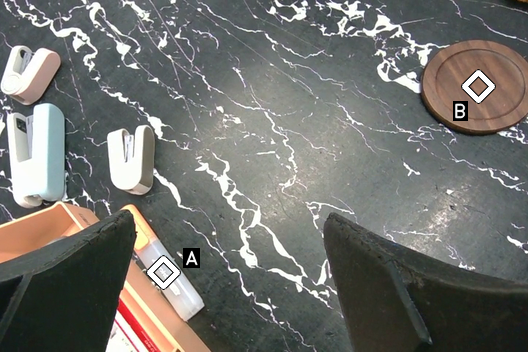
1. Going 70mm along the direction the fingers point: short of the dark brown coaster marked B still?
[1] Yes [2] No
1
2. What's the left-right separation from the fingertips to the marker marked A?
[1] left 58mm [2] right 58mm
1
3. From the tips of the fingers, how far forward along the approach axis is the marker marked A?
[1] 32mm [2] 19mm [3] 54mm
1
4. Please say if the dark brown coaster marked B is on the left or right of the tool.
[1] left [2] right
2
